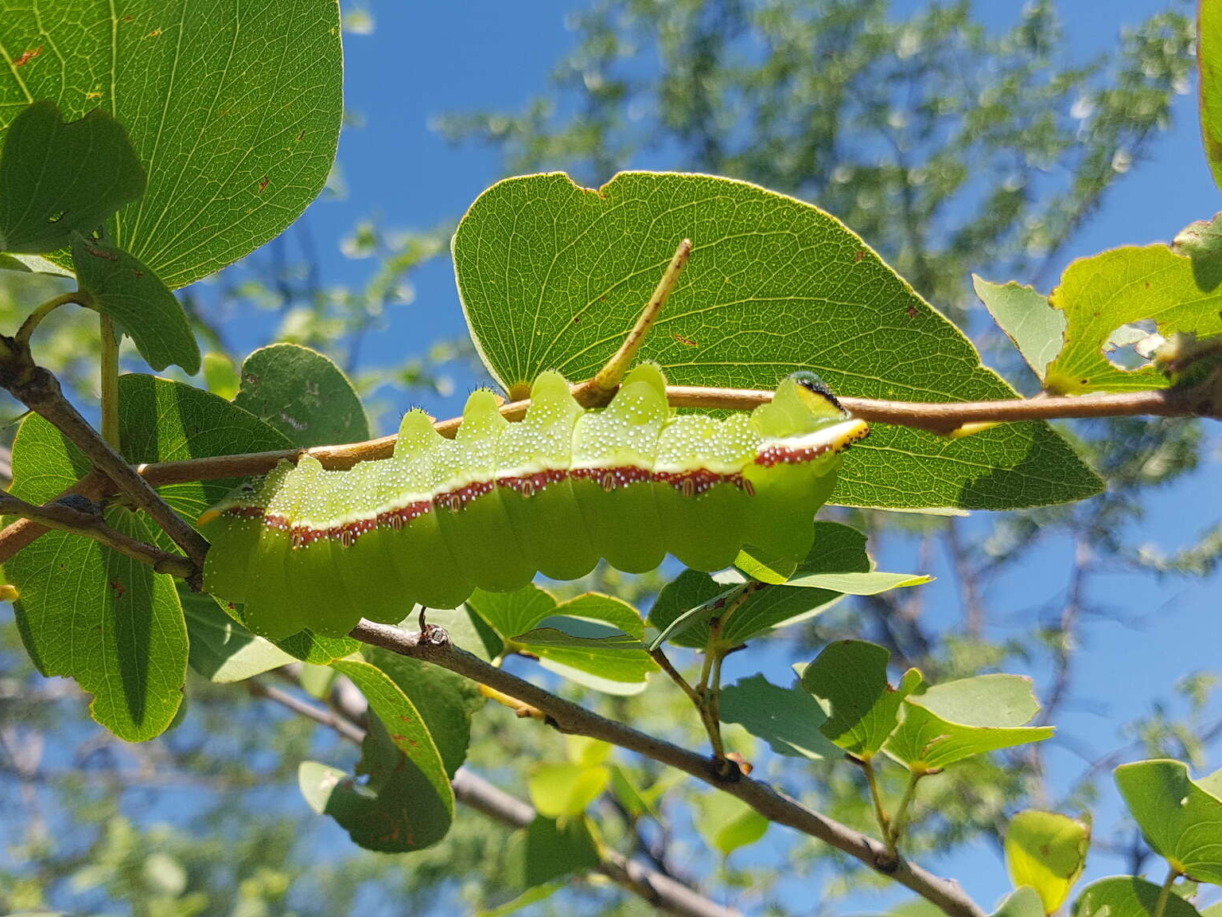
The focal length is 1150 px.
Operator: Please tell me how long the green leaf at (743, 320) is. Reply in plain English.
Robot: It's about 69 mm long.
Operator: Of the two, the brown branch at (679, 759) and the green leaf at (743, 320), which is closest to the camera? Reply in plain English.
Robot: It's the green leaf.
